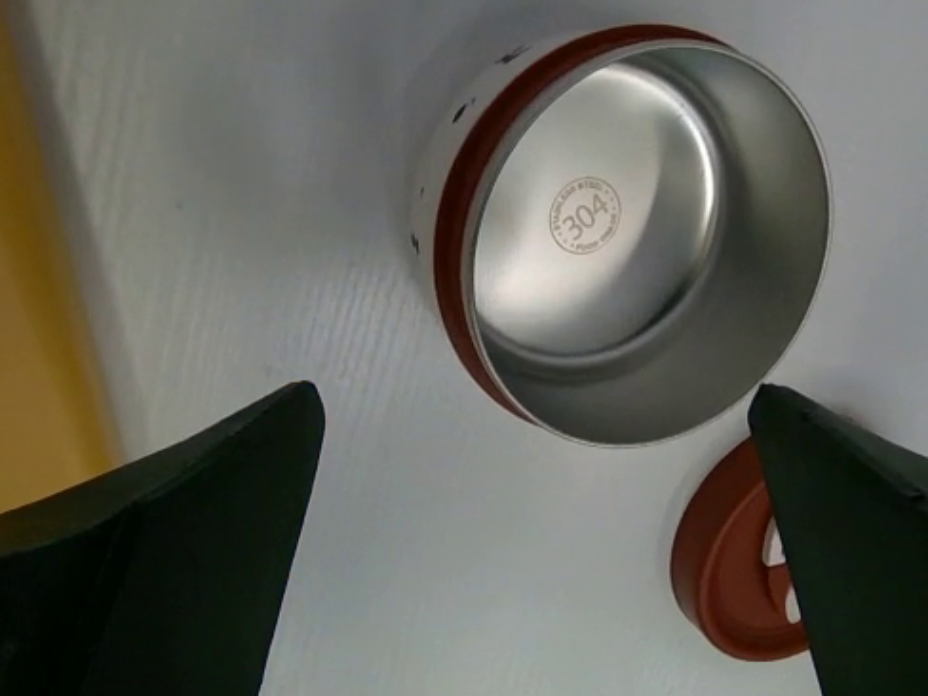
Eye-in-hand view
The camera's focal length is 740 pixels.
With respect to the gripper tips, the lateral displacement of the yellow bar is twelve centimetres to the left.
